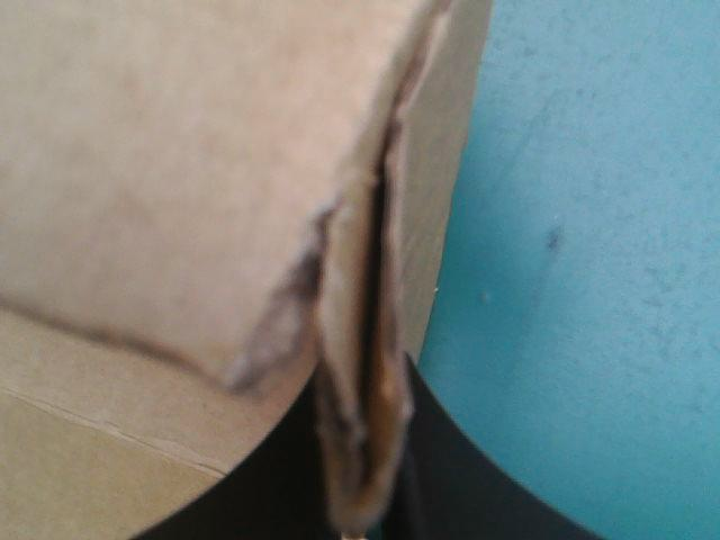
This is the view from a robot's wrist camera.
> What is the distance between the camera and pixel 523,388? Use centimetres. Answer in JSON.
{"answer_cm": 23.4}
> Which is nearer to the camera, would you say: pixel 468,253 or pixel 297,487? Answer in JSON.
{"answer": "pixel 297,487"}
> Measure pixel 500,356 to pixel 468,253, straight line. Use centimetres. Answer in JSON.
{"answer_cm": 4.5}
